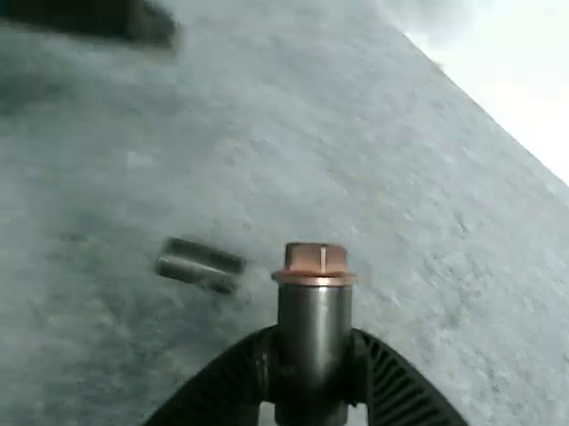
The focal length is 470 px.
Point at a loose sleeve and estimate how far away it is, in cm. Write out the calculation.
Pixel: (201, 266)
Edge pixels: (160, 253), (238, 276)
Size in pixels = sqrt((238 - 160)^2 + (276 - 253)^2) = 81 px
Physical size: about 3.3 cm
Depth = focal length * physical size / size in pixels = 470 * 3.3 / 81 = 19.1 cm
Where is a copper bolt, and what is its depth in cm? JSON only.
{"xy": [316, 261], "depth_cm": 11.8}
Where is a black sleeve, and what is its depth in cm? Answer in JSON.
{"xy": [314, 318], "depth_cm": 11.4}
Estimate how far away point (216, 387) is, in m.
0.100
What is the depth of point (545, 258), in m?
0.348
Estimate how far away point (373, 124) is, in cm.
35.2
